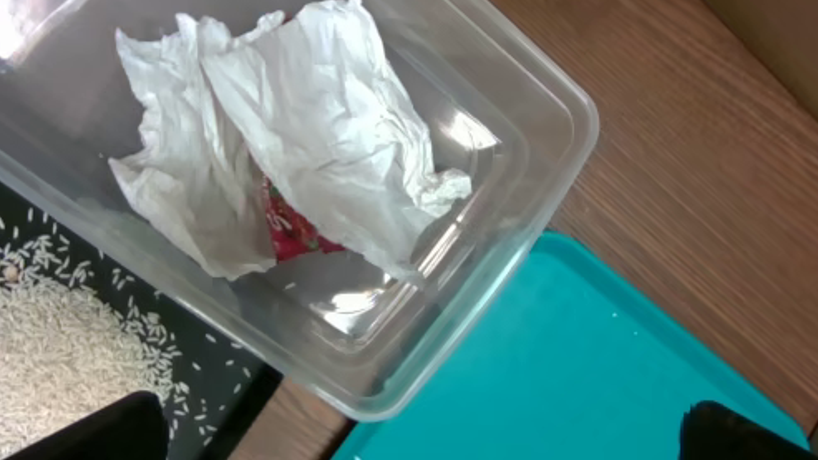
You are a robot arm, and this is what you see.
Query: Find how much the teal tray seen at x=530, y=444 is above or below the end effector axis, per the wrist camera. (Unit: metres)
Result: 0.215 m down
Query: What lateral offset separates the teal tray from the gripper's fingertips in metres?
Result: 0.068 m to the right
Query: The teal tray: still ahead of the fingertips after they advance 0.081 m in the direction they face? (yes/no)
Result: yes
